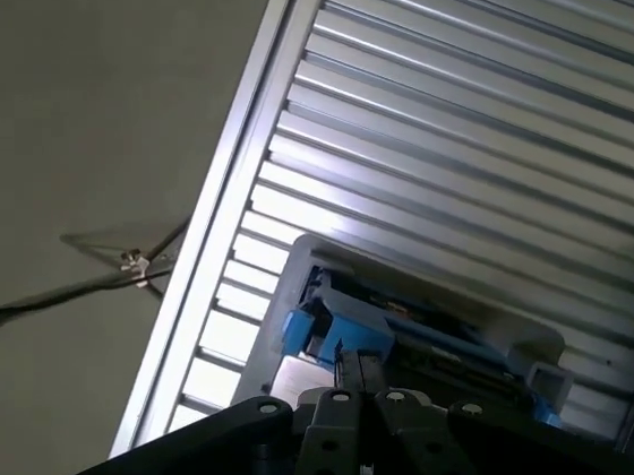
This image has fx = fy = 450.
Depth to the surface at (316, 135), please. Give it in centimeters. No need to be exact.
The surface at (316, 135) sits about 33 centimeters away.
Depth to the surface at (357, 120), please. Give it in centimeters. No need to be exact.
The surface at (357, 120) sits about 33 centimeters away.
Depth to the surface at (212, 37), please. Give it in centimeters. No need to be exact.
The surface at (212, 37) sits about 113 centimeters away.
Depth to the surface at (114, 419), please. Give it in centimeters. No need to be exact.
The surface at (114, 419) sits about 119 centimeters away.
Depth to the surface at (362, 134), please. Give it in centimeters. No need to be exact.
The surface at (362, 134) sits about 33 centimeters away.
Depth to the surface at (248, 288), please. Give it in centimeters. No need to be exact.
The surface at (248, 288) sits about 34 centimeters away.
